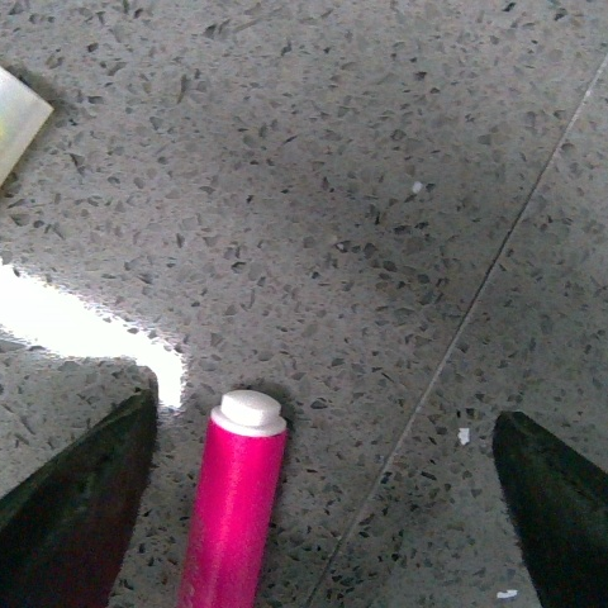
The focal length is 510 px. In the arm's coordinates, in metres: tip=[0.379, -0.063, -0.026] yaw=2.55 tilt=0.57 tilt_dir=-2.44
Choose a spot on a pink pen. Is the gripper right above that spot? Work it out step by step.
Pink pen: at (234, 508)
Spot straight below the gripper: (315, 417)
Offset right in the image ≈ -0.017 m
Offset up in the image ≈ -0.015 m
Image right, in the arm's axes = (cos(yaw), sin(yaw)) = (cos(2.55), sin(2.55)) = (-0.830, 0.558)
Image up, in the arm's axes = (-sin(yaw), cos(yaw)) = (-0.558, -0.830)
Move = offset right · image right + offset up · image up = -0.017 · (-0.830, 0.558) + (-0.015) · (-0.558, -0.830) = (0.022, 0.003) m
New position = tip + move = (0.379, -0.063) + (0.022, 0.003) = (0.401, -0.060) m
Length of the move = √(0.022² + 0.003²) = 0.022 m
Lined up (within 0.02 m)? 0.022 ≥ 0.02, so no
